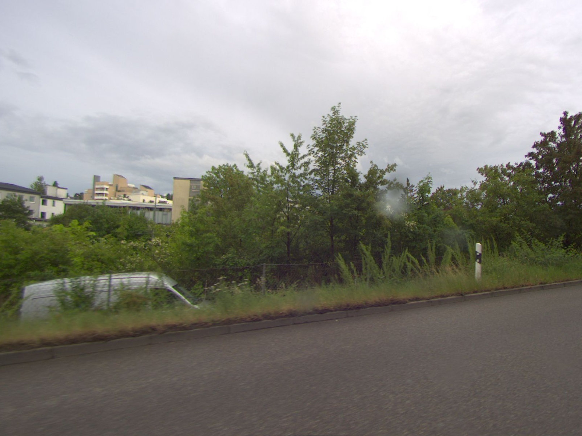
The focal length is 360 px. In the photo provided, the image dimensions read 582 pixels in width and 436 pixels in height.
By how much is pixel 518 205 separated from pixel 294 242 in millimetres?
9750

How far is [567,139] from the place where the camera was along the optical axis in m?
14.8

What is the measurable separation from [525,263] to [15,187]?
9406cm

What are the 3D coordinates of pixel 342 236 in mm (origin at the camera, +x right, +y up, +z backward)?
(2131, -747, -14667)

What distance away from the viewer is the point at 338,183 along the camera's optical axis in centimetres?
1315

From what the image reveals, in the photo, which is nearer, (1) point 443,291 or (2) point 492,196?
(1) point 443,291

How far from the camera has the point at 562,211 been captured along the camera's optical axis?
582 inches

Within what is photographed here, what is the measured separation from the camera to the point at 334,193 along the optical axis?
15568 mm

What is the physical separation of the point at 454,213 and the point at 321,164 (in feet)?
20.1

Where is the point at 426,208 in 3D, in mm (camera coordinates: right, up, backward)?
(5928, 413, -15238)

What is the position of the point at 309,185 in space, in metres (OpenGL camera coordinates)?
(0.76, 1.26, -14.42)

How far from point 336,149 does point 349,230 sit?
3.52 meters

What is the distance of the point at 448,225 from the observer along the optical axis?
13671 millimetres

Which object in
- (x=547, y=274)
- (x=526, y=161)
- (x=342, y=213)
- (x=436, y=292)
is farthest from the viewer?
(x=526, y=161)

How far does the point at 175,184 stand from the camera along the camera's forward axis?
64.0m

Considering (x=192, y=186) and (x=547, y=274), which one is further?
(x=192, y=186)

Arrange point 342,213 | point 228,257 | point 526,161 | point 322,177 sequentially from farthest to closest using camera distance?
point 526,161 → point 228,257 → point 322,177 → point 342,213

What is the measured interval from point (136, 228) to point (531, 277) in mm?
54911

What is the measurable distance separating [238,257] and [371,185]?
6.11 metres

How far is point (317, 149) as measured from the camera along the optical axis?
13.9m

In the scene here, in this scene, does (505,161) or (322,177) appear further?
(505,161)

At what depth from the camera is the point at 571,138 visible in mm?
14715

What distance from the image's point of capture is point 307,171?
1470 centimetres
